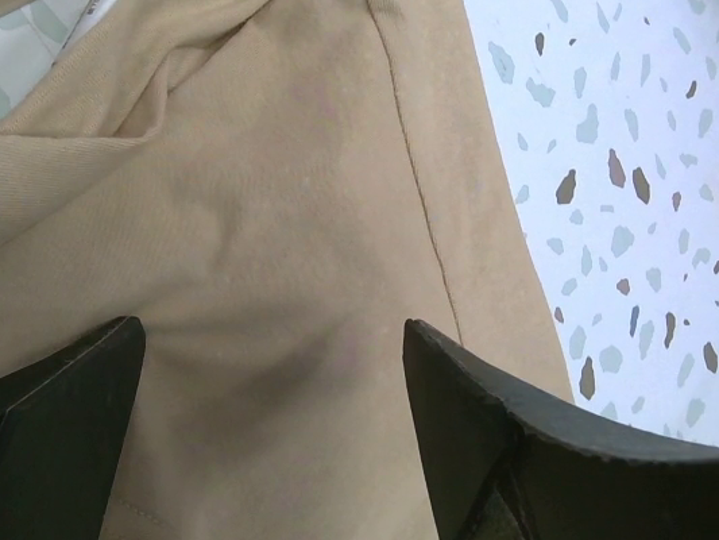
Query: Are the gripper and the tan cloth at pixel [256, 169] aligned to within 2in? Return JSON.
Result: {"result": true}
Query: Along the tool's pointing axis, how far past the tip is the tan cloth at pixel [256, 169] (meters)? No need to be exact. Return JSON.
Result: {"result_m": 0.05}
